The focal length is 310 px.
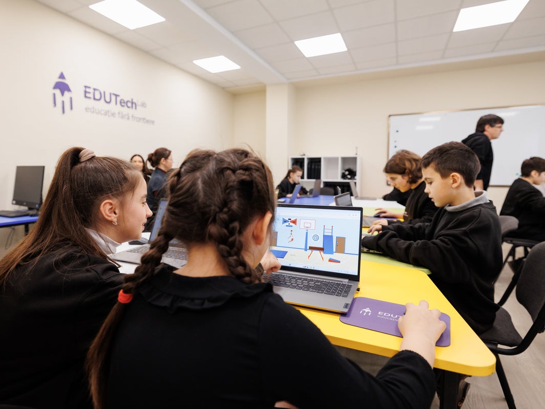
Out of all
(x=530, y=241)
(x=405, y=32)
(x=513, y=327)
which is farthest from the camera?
(x=405, y=32)

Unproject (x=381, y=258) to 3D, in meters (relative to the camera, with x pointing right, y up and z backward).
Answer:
(0.54, -0.27, -1.54)

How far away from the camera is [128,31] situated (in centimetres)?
376

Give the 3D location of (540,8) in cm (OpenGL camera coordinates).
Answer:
(283, 206, -337)

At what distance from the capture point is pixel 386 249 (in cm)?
151

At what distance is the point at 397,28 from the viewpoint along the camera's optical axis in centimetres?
371

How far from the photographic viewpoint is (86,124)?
3615mm

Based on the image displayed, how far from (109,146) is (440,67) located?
198 inches

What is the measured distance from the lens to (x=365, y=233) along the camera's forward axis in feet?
6.48

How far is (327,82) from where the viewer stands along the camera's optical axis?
5.73m

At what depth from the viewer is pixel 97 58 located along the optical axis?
3694 millimetres

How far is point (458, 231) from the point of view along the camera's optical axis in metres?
1.30

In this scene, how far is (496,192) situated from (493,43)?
7.55 feet

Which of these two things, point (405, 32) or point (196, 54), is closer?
point (405, 32)

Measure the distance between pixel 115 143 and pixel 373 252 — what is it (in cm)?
370

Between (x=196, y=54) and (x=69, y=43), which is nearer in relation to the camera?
(x=69, y=43)

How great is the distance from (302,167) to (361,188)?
1178mm

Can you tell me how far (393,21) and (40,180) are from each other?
13.2ft

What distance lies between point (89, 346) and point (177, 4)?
3.23 metres

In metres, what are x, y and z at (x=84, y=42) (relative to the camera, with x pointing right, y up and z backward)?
(-2.19, 1.89, -3.53)

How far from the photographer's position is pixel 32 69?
3047mm

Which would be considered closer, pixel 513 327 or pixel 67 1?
pixel 513 327

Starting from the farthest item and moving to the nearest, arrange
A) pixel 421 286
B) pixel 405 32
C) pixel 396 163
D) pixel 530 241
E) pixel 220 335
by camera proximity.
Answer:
pixel 405 32 → pixel 530 241 → pixel 396 163 → pixel 421 286 → pixel 220 335
